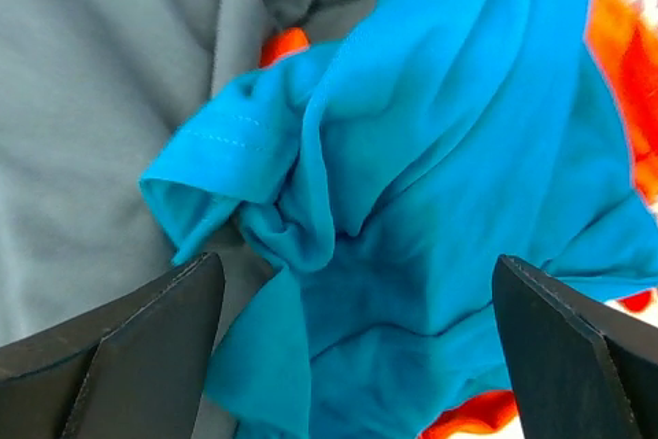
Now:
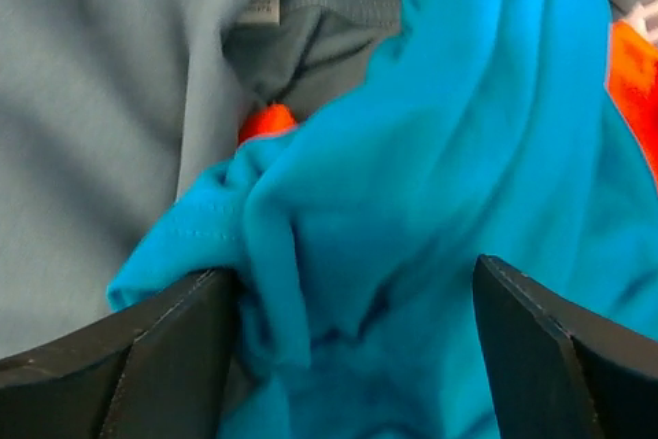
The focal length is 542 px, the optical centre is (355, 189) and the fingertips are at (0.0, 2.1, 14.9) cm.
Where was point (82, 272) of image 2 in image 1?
[130, 139]
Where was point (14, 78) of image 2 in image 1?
out of view
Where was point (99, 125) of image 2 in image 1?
[147, 20]
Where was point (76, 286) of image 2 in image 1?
[124, 149]
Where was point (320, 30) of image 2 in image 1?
out of view
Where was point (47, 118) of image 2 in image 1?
[105, 7]
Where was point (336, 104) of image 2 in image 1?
[364, 22]
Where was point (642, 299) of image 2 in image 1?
[607, 226]
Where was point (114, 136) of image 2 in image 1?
[159, 32]
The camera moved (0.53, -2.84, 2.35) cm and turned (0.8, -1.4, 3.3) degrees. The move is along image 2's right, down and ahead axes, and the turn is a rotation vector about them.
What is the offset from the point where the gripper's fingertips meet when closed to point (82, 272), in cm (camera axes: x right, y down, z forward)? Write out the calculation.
In image 1: (130, 139)
Lens distortion: small
Without the rotation = (130, 139) rotated by (-0.8, 1.4, -3.3) degrees = (143, 160)
Parallax in y = 160 - 272 = -112 px
Pixels from centre = 160 - 189 = -29 px
Depth = (focal length × move down - pixels from centre × move ahead) / parallax = (542 × (-2.84) - (-29) × 2.35) / (-112) = (-1539.28 - (-68.15)) / (-112) = -1471.13 / (-112) = 13.1 cm
Right of the camera = (x - centre x) × depth / focal length = (82 - 355) × 13.1 / 542 = -6.6 cm
Down from the camera = (y - centre y) × depth / focal length = (272 - 189) × 13.1 / 542 = 2.0 cm
From the fingertips = (right, down, depth) - fingertips = (-6.6, 2.0, 13.1) - (0.0, 2.1, 14.9) = (-6.6, -0.1, -1.8) cm
Would closing now pinch that exact spot? no
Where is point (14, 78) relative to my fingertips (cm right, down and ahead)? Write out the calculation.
In image 1: out of view, so can't triangulate
Depth by eye ≈ 13.0 cm
Right of the camera = (x - centre x) × depth / focal length = (14 - 355) × 13.0 / 542 = -8.2 cm
Down from the camera = (y - centre y) × depth / focal length = (78 - 189) × 13.0 / 542 = -2.7 cm
From the fingertips = (right, down, depth) - fingertips = (-8.2, -2.7, 13.0) - (0.0, 2.1, 14.9) = (-8.2, -4.8, -1.9) cm
Would closing now pinch that exact spot? no
